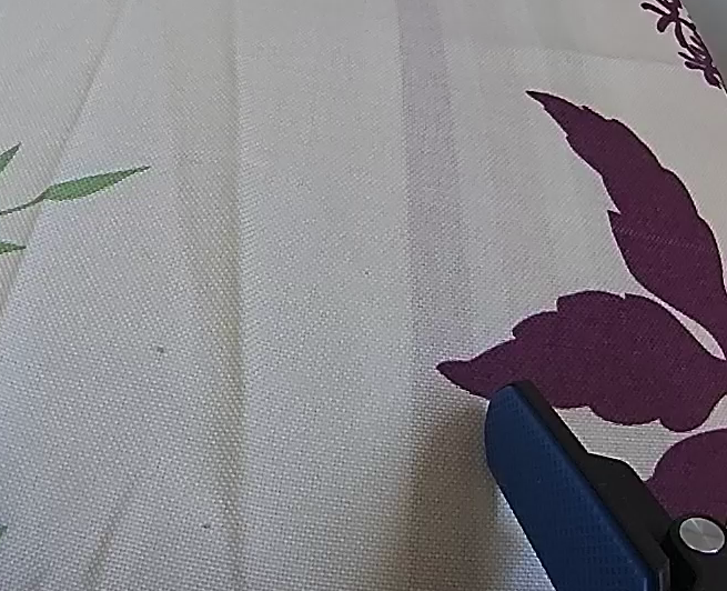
Please report the distance between the lens and the surface at (x=545, y=319). [centimetres]
about 13.4 cm
distance camera the surface at (x=70, y=373)
[centimetres]
about 10.9 cm
Please tell me the depth of the surface at (x=401, y=272) as seen from the camera. [centimetres]
about 13.2 cm
Say whether the surface at (x=294, y=316) sits closer to the lens than the surface at (x=624, y=219) does. Reply YES or NO.
YES
The surface at (x=280, y=588) or the surface at (x=434, y=273): which one is farther away from the camera?
the surface at (x=434, y=273)
need distance the surface at (x=280, y=588) to the surface at (x=545, y=319)
[centimetres]
about 7.1 cm
